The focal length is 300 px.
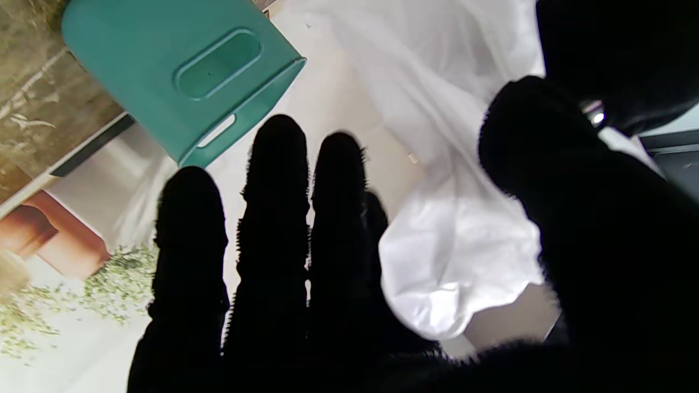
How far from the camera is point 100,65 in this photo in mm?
233

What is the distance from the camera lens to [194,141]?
0.243 metres

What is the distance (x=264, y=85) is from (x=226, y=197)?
40.2cm

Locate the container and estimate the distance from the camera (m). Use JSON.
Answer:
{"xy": [175, 68], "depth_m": 0.234}

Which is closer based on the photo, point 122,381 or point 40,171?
point 40,171

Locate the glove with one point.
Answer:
(453, 218)

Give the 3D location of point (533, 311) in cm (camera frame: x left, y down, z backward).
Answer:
(-51.1, 32.0, -85.7)

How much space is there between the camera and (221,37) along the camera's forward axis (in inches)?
9.79

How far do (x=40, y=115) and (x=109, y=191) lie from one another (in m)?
0.231

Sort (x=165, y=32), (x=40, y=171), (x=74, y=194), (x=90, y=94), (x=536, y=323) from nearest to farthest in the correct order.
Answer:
(x=165, y=32), (x=90, y=94), (x=40, y=171), (x=74, y=194), (x=536, y=323)

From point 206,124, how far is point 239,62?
6.1 cm

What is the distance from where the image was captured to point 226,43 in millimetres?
251

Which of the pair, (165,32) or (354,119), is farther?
(354,119)

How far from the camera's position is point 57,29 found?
0.237 m

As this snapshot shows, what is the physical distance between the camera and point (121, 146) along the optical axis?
516mm

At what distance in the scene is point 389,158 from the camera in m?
0.717

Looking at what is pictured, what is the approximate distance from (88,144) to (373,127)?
53.8cm

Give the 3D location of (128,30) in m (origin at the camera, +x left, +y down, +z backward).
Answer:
(0.173, -0.130, -0.227)

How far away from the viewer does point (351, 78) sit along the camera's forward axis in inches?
27.11
